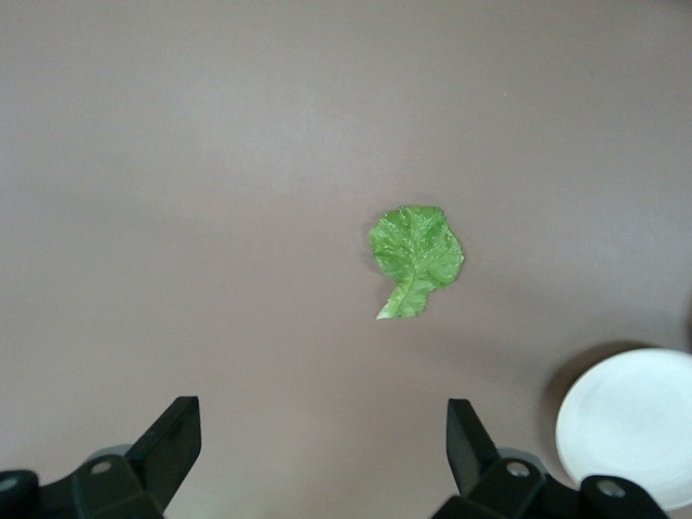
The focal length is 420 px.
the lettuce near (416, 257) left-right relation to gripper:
Right
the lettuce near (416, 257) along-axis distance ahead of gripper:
41.1 cm
